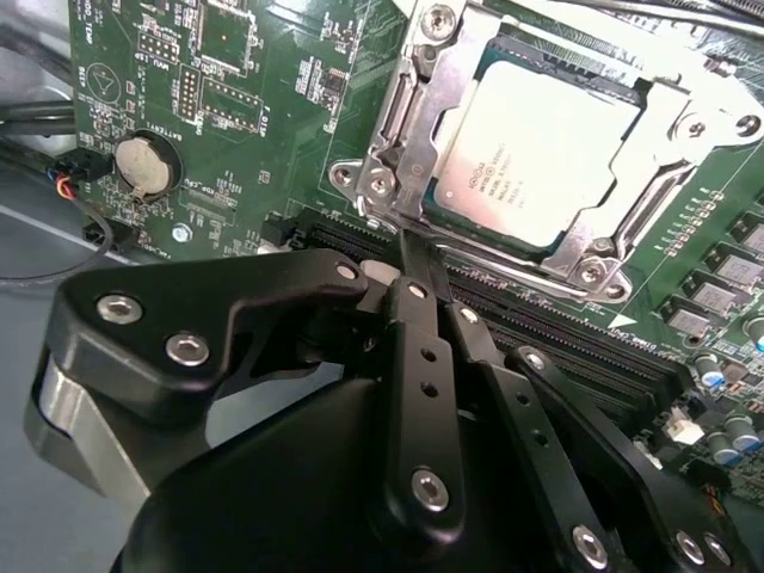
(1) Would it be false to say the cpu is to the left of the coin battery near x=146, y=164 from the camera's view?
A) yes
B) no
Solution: A)
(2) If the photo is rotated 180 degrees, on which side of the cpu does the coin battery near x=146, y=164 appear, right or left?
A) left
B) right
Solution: B)
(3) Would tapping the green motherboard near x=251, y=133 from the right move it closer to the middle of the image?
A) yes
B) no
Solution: B)
